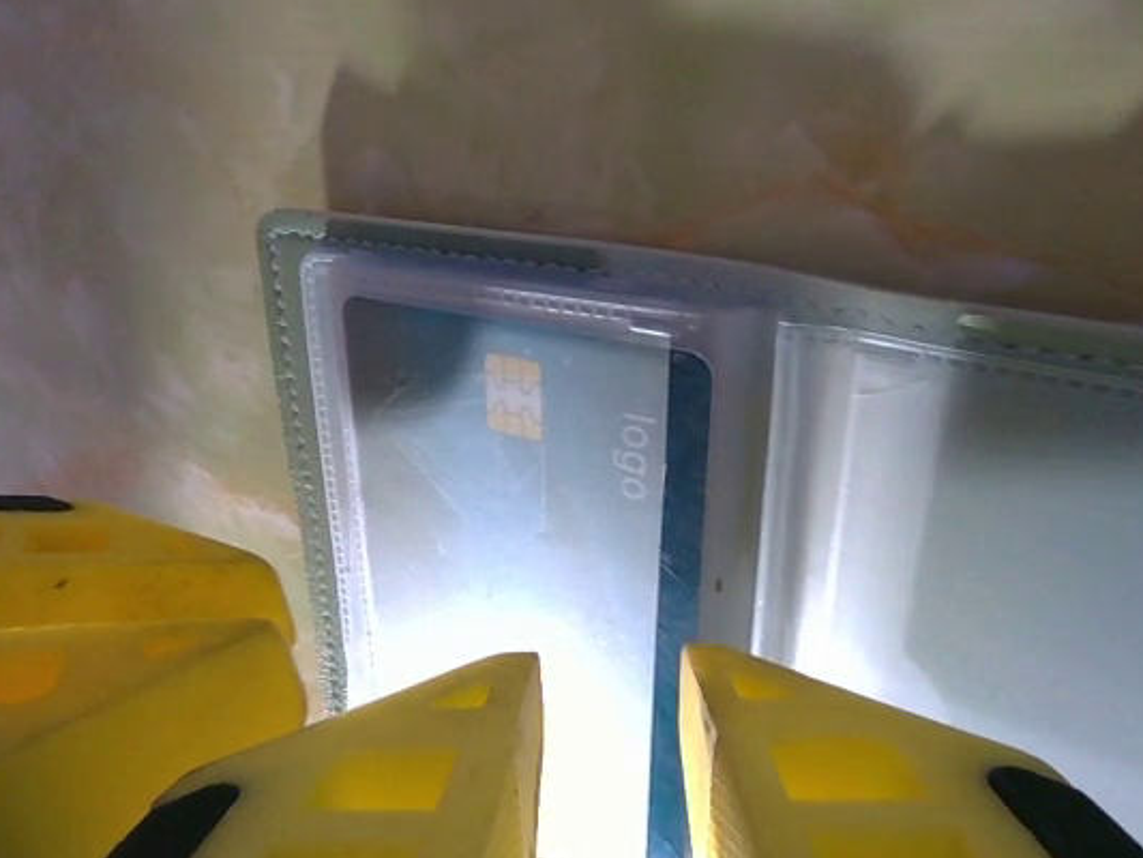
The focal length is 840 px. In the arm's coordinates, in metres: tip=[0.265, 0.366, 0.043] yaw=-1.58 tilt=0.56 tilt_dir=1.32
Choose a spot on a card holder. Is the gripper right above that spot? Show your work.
Card holder: at (286, 385)
Spot straight below the gripper: (674, 616)
Gap right in the picture ≈ -0.078 m
Gap up in the picture ≈ 0.017 m
Picture right, in the arm's axes = (cos(yaw), sin(yaw)) = (cos(-1.58), sin(-1.58)) = (-0.009, -1.000)
Picture up, in the arm's axes = (-sin(yaw), cos(yaw)) = (1.000, -0.009)
Move = gap right × picture right + gap up × picture up = -0.078 × (-0.009, -1.000) + 0.017 × (1.000, -0.009) = (0.018, 0.078) m
New position = tip + move = (0.265, 0.366) + (0.018, 0.078) = (0.283, 0.444) m
Distance to move = √(0.018² + 0.078²) = 0.080 m
Lined up (within 0.02 m)? 0.080 ≥ 0.02, so no
